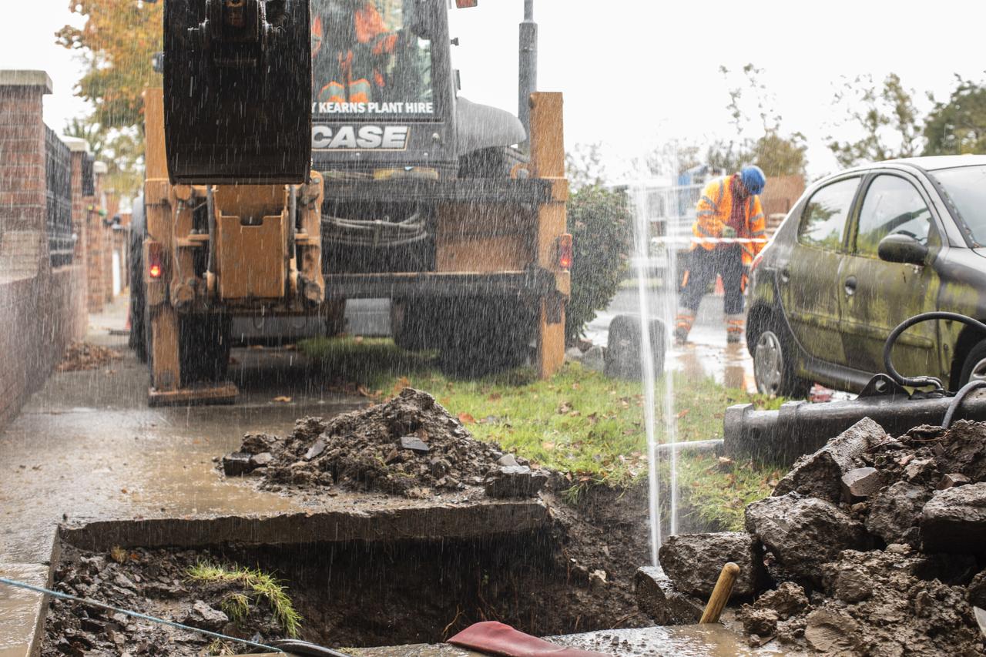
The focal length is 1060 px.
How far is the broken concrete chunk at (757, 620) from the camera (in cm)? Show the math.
Edge pixels: (739, 619), (779, 619)
Physical size: about 13.5 cm
Size in the image = 779 - 739 = 40 px
Distance from the camera = focal length * physical size / size in the image = 1060 * 13.5 / 40 = 357.8 cm
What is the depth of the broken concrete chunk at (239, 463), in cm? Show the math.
Edge pixels: (221, 465), (252, 465)
Physical size: about 16.6 cm
Size in the image = 252 - 221 = 31 px
Distance from the camera = focal length * physical size / size in the image = 1060 * 16.6 / 31 = 567.6 cm
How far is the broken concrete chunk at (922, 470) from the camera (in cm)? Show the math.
Edge pixels: (904, 470), (937, 470)
Physical size: about 12.0 cm
Size in the image = 937 - 904 = 33 px
Distance from the camera = focal length * physical size / size in the image = 1060 * 12.0 / 33 = 385.5 cm
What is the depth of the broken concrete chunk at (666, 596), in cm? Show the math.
Edge pixels: (635, 571), (697, 623)
Physical size: about 31.2 cm
Size in the image = sqrt((697 - 635)^2 + (623 - 571)^2) = 81 px
Distance from the camera = focal length * physical size / size in the image = 1060 * 31.2 / 81 = 408.3 cm
